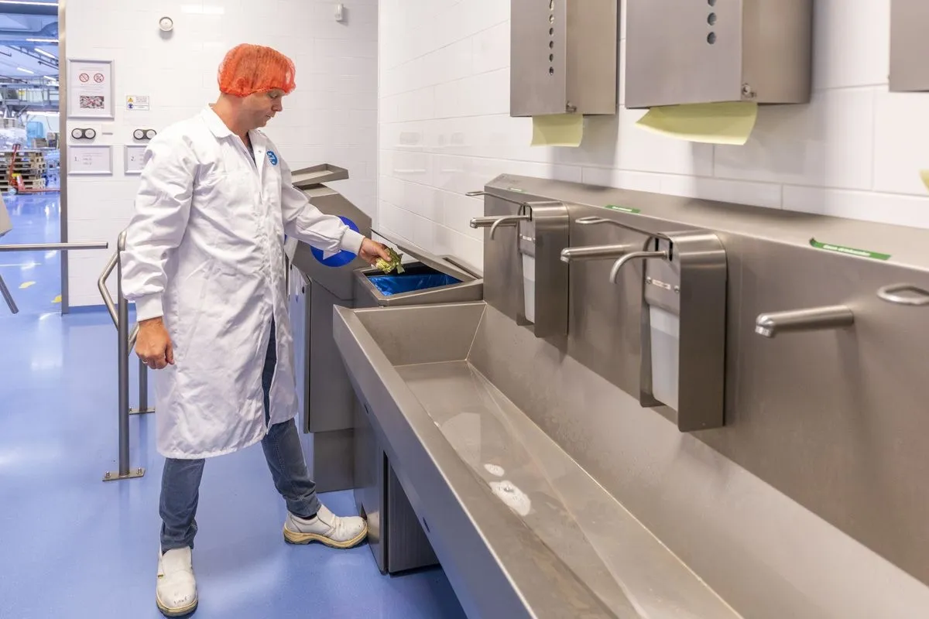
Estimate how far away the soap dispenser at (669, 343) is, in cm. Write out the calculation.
Edge pixels: (671, 232), (694, 431)
Physical span ≈ 28.4 cm
Span in pixels = √((694 - 671)² + (431 - 232)²) = 200 px
Focal length ≈ 760 px
Distance = focal length × physical span / span in pixels = 760 × 28.4 / 200 = 107.9 cm
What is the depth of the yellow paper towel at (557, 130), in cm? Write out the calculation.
Edge pixels: (532, 129), (583, 130)
Physical span ≈ 11.8 cm
Span in pixels = √((583 - 532)² + (130 - 129)²) = 51 px
Distance = focal length × physical span / span in pixels = 760 × 11.8 / 51 = 175.8 cm
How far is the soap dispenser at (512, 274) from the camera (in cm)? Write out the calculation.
Edge pixels: (534, 196), (534, 335)
Physical span ≈ 28.8 cm
Span in pixels = 335 - 196 = 139 px
Distance = focal length × physical span / span in pixels = 760 × 28.8 / 139 = 157.5 cm
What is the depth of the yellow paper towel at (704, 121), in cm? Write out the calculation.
Edge pixels: (636, 123), (754, 123)
Physical span ≈ 18.6 cm
Span in pixels = 754 - 636 = 118 px
Distance = focal length × physical span / span in pixels = 760 × 18.6 / 118 = 119.8 cm
